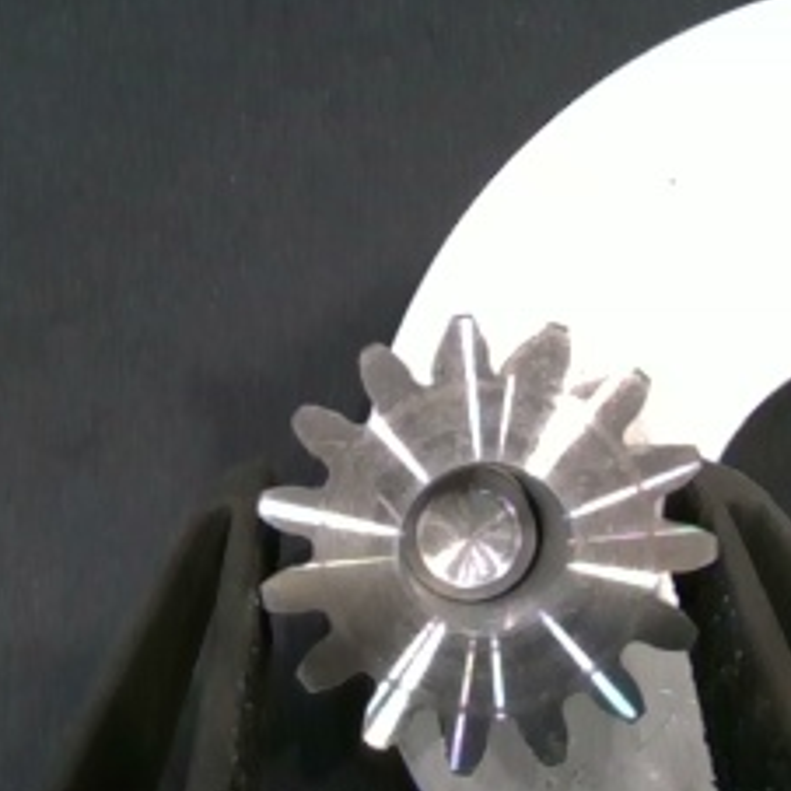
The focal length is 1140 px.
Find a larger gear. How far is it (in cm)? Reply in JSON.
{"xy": [491, 533], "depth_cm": 10.5}
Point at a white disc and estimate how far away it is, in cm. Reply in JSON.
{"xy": [740, 215], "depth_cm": 13.5}
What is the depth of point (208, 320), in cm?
15.4
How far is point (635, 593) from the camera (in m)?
0.10
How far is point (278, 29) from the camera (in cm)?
14.8
